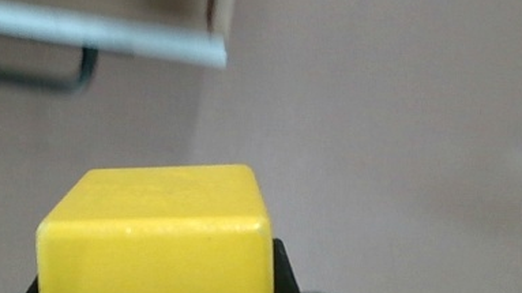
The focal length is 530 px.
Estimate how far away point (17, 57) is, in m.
0.450
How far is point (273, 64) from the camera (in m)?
0.450
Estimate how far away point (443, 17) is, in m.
0.446
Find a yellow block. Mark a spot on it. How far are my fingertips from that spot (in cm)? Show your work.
Where the fingertips would meet: at (170, 265), depth ≈ 16.4 cm
Yellow block: at (157, 282), depth ≈ 11.2 cm
Ahead = object depth - fingertip depth = 11.2 - 16.4 = -5.2 cm
Right of the fingertips ≈ 0.1 cm
Down from the fingertips ≈ -1.5 cm
Distance = sqrt(ahead^2 + right^2 + down^2) = sqrt((-5.2)^2 + 0.1^2 + (-1.5)^2) = 5.4 cm
